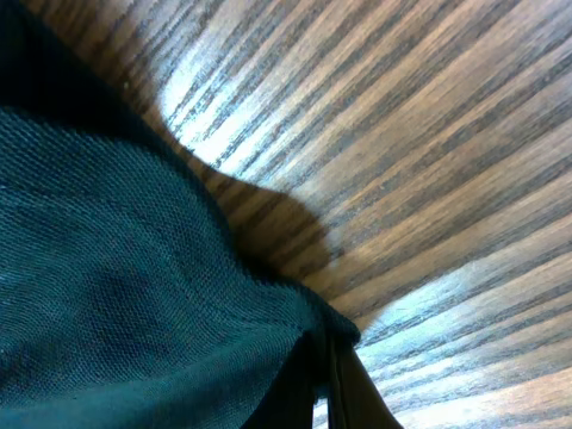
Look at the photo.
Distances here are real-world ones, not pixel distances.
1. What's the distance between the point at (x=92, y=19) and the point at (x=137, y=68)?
About 1.0 centimeters apart.
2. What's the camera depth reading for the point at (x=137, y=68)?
It's roughly 7.2 centimeters from the lens.
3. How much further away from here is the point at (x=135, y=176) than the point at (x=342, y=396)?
2.0 centimeters behind.
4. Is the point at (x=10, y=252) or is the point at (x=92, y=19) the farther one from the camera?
The more distant is the point at (x=10, y=252).
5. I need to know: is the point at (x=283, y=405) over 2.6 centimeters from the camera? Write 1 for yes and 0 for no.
1
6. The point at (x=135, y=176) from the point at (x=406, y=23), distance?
~6.0 centimeters
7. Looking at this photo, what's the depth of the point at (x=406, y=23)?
I'd estimate 5.7 centimeters.
